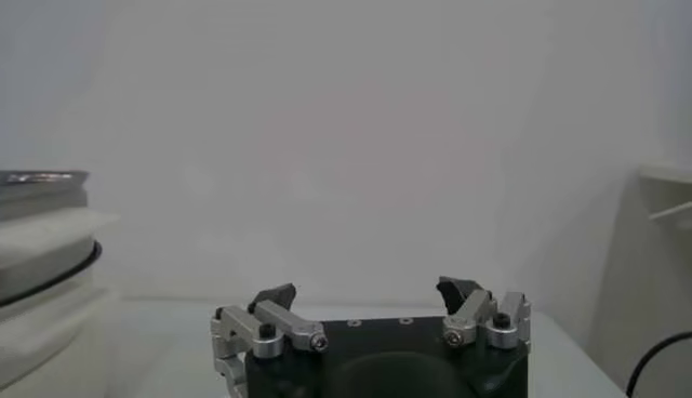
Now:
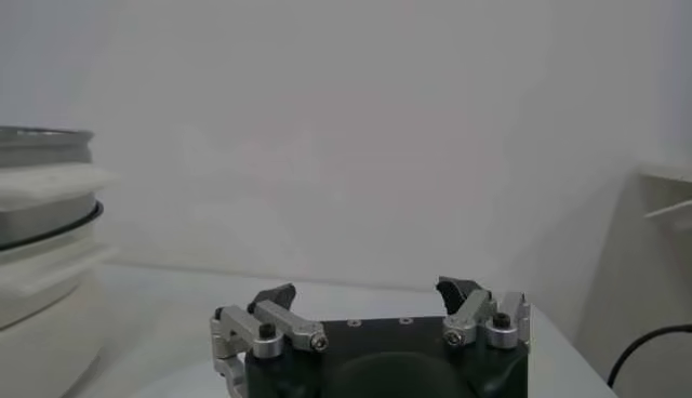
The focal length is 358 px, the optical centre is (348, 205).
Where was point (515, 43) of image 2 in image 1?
[505, 54]
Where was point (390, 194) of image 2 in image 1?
[391, 211]
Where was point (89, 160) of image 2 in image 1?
[85, 203]
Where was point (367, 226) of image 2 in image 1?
[369, 245]
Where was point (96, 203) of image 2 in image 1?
[95, 244]
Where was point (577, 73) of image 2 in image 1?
[569, 79]
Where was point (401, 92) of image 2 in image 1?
[395, 109]
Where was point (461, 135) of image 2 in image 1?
[458, 148]
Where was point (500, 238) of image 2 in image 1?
[504, 248]
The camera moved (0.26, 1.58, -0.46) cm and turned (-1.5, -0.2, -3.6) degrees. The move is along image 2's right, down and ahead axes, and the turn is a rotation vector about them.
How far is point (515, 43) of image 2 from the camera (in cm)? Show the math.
Same point in image 1: (505, 54)
Lens distortion: small
Corrected for the turn = (505, 54) rotated by (1.5, 0.2, 3.6) degrees = (518, 53)
Shift in y = 53 - 43 = 10 px
Pixels from centre = 53 - 205 = -152 px
Depth = (focal length * move down - pixels from centre * move ahead) / shift = (358 * 1.58 - (-152) * (-0.46)) / 10 = (565.64 - 69.92) / 10 = 495.72 / 10 = 49.6 cm
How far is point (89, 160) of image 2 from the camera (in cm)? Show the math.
Same point in image 1: (85, 203)
Lens distortion: small
Corrected for the turn = (85, 203) rotated by (1.5, 0.2, 3.6) degrees = (88, 177)
Shift in y = 177 - 160 = 17 px
Pixels from centre = 177 - 205 = -28 px
Depth = (focal length * move down - pixels from centre * move ahead) / shift = (358 * 1.58 - (-28) * (-0.46)) / 17 = (565.64 - 12.88) / 17 = 552.76 / 17 = 32.5 cm
